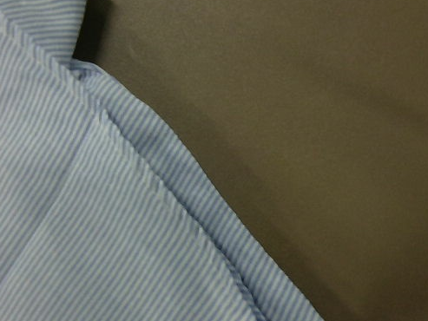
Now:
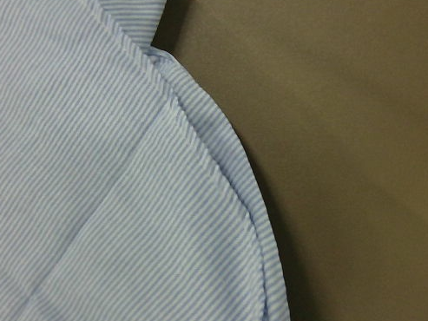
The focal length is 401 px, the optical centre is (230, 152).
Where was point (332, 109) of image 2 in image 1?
[338, 188]
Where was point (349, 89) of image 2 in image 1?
[357, 164]
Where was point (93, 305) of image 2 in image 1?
out of view
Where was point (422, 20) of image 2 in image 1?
out of view
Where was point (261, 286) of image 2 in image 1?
out of view
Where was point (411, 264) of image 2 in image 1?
out of view
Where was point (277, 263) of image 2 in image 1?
out of view
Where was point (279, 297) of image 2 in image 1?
out of view
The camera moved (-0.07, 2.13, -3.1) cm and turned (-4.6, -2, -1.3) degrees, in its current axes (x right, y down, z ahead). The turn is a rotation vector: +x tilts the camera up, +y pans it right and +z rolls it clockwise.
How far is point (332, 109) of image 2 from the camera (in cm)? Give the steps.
Same point in image 1: (338, 188)
Lens distortion: small
With the camera's turn undone = (338, 188) rotated by (4.6, 2, 1.3) degrees = (352, 159)
Shift in y = 159 - 109 = 50 px
Pixels from centre = 159 - 152 = 7 px
Depth = (focal length * move down - pixels from centre * move ahead) / shift = (401 * 2.13 - 7 * (-3.1)) / 50 = (854.13 - (-21.7)) / 50 = 875.83 / 50 = 17.5 cm
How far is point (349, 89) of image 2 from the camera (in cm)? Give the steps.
Same point in image 1: (357, 164)
Lens distortion: small
With the camera's turn undone = (357, 164) rotated by (4.6, 2, 1.3) degrees = (373, 135)
Shift in y = 135 - 89 = 46 px
Pixels from centre = 135 - 152 = -17 px
Depth = (focal length * move down - pixels from centre * move ahead) / shift = (401 * 2.13 - (-17) * (-3.1)) / 46 = (854.13 - 52.7) / 46 = 801.43 / 46 = 17.4 cm
